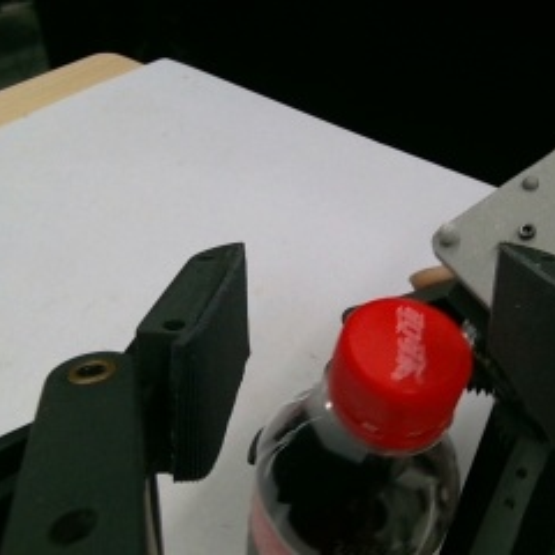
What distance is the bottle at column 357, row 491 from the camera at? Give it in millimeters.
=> Approx. 123 millimeters.
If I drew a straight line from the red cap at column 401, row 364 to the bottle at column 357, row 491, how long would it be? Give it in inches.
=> Approx. 1.4 inches.
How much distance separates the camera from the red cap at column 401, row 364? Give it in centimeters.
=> Approx. 11.2 centimeters.
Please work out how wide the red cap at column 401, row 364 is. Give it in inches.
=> Approx. 1.1 inches.
